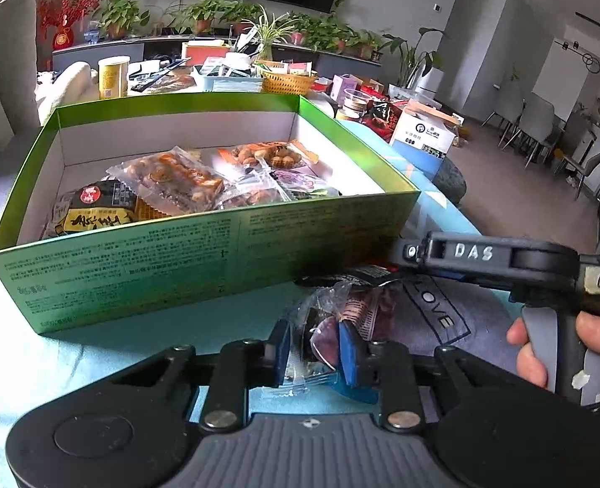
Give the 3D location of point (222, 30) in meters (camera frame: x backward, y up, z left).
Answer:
(-1.831, 1.538, 0.566)

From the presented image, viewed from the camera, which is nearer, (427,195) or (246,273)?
(246,273)

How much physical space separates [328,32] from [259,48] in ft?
5.145

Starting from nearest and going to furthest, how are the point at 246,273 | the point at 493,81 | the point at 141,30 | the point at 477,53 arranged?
the point at 246,273
the point at 141,30
the point at 477,53
the point at 493,81

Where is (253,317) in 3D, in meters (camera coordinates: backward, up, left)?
(-0.190, -0.045, 0.029)

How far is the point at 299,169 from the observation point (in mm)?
306

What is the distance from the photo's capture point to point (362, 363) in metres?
0.089

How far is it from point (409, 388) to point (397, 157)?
1.388ft

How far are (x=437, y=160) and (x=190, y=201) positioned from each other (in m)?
0.694

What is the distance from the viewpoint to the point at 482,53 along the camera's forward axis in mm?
3029

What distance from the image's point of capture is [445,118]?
2.147 ft

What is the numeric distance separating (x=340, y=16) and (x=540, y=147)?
3112 mm

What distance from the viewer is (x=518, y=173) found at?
2.712 m

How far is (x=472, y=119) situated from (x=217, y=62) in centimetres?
428.1

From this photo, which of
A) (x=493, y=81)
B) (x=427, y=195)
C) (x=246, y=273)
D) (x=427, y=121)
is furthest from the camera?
(x=493, y=81)

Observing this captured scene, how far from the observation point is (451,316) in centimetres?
22.5

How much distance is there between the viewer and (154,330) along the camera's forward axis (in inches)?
6.50

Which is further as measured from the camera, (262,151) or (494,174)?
(494,174)

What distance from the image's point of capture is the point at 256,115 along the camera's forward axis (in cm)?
33.4

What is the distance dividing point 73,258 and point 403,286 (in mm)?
226

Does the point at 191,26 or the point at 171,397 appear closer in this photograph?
the point at 171,397

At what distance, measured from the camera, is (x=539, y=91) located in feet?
11.496

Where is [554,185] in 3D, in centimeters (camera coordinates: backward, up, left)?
(-304.6, 80.7, -332.0)
